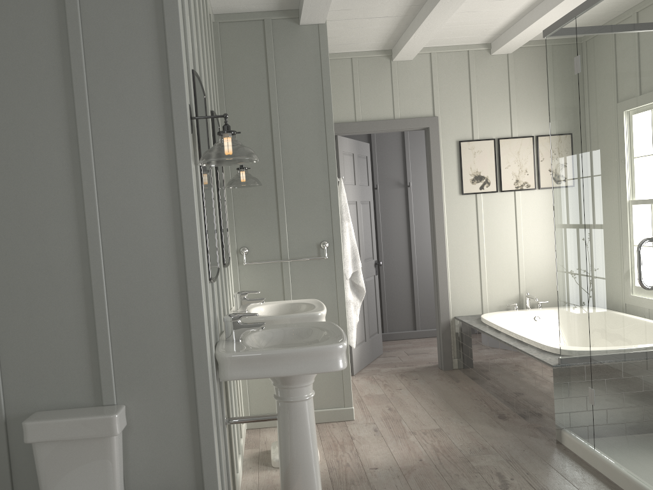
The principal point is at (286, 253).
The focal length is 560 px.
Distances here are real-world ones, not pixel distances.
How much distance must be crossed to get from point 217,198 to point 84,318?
127 cm

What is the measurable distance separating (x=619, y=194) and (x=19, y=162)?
2.55 meters

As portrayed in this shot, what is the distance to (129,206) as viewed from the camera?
201 cm

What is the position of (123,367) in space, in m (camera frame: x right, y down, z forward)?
(-0.59, 0.41, 2.04)

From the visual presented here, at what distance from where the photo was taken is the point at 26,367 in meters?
2.03

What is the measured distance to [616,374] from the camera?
272 cm

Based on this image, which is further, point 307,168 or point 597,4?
point 307,168

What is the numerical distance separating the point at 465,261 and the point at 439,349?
81 cm

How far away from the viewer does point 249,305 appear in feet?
10.8

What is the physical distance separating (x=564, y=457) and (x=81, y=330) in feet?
8.62

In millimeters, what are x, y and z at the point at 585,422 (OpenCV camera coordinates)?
(1607, 905, 3034)

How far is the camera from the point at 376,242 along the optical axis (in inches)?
243

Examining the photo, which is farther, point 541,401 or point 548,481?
point 541,401

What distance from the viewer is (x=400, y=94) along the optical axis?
15.8 ft

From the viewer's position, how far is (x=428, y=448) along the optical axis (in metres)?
3.34

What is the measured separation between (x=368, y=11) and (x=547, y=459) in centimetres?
301

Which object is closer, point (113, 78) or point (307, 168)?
point (113, 78)

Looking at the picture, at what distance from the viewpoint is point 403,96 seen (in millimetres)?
4803

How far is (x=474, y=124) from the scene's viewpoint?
4.83m

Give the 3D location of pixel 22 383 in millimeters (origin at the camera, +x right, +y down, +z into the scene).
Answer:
(-957, 466, 2033)

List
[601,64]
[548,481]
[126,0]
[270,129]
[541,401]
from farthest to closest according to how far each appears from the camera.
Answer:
[270,129] > [541,401] > [548,481] > [601,64] > [126,0]

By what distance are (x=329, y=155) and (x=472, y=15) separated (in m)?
1.54

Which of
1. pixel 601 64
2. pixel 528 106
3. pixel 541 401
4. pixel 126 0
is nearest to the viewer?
pixel 126 0
